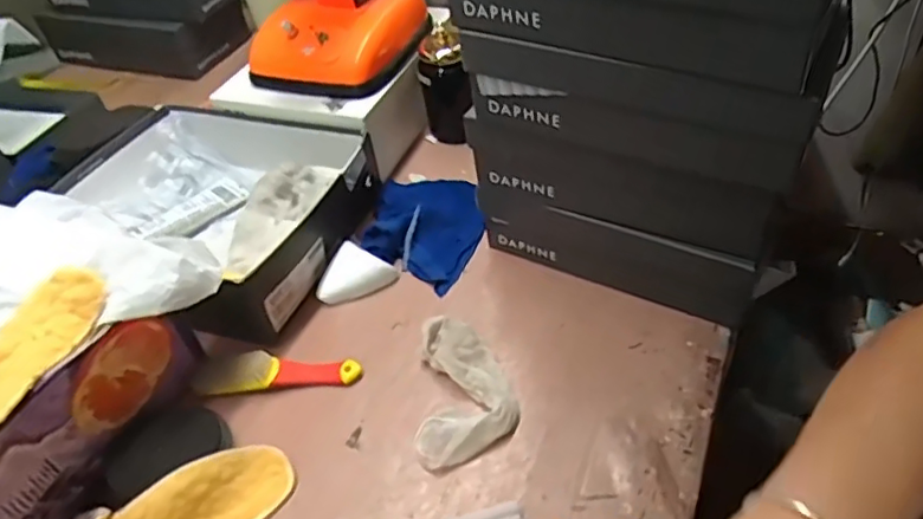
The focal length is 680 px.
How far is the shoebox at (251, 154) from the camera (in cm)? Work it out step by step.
Edge pixels: (89, 157), (277, 345)
Physical size ≈ 31.4 cm
Size in the image = √((277 − 89)² + (345 − 157)²) = 266 px
Depth = focal length × physical size / size in the image = 680 × 31.4 / 266 = 80.3 cm
